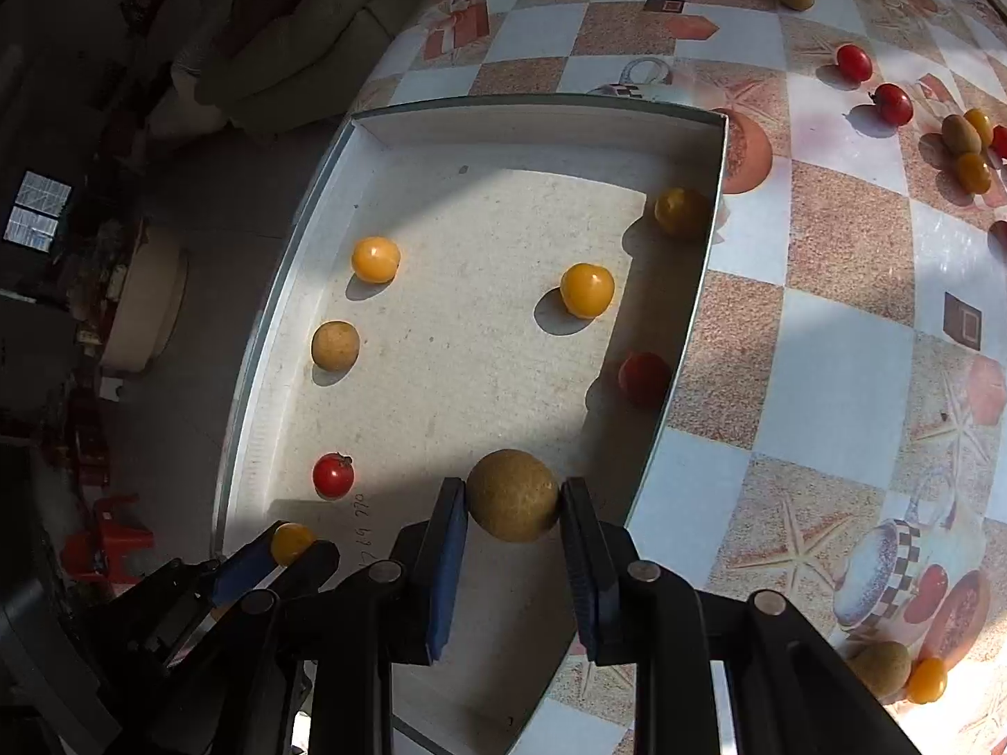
the tan round fruit width estimate (mm): 25
the tan round fruit depth from viewpoint (mm): 108
camera depth of the checked tablecloth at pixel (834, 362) (mm): 129
